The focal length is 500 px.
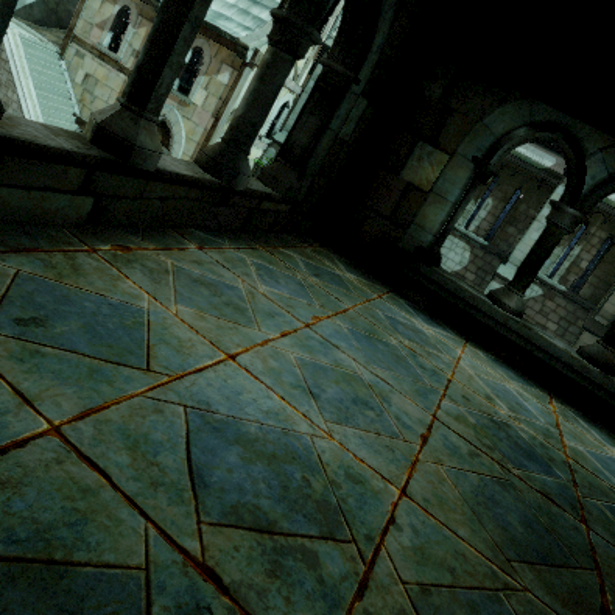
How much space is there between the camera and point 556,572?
6.60 ft

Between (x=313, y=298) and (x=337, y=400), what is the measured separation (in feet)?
4.19

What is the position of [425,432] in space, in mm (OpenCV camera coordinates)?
(592, 597, 2517)

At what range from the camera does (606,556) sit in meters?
2.34

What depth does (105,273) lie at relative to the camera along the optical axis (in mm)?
2247

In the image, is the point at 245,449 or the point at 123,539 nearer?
the point at 123,539

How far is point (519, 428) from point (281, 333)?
1.77 m

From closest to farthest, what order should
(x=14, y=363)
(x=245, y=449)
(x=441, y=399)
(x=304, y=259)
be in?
1. (x=14, y=363)
2. (x=245, y=449)
3. (x=441, y=399)
4. (x=304, y=259)

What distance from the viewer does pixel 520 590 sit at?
5.87 feet

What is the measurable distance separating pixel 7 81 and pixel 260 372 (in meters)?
21.2

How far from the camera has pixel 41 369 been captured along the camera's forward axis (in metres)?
1.53

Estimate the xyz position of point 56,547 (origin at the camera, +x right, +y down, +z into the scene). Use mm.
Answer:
(-514, 485, 1108)

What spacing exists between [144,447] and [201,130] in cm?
1869

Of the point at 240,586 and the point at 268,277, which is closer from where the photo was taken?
the point at 240,586

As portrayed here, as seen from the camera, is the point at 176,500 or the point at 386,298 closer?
the point at 176,500

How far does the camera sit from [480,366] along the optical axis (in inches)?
165

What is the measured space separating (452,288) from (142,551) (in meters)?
4.18

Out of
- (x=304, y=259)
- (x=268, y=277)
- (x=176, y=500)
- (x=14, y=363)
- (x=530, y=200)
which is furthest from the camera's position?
(x=530, y=200)

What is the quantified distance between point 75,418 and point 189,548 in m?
0.48

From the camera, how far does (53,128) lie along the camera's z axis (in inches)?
95.0

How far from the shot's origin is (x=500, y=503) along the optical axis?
7.43ft

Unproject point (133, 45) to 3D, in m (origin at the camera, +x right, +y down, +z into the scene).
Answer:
(-6.88, -10.47, 19.08)

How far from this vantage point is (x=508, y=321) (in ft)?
15.5
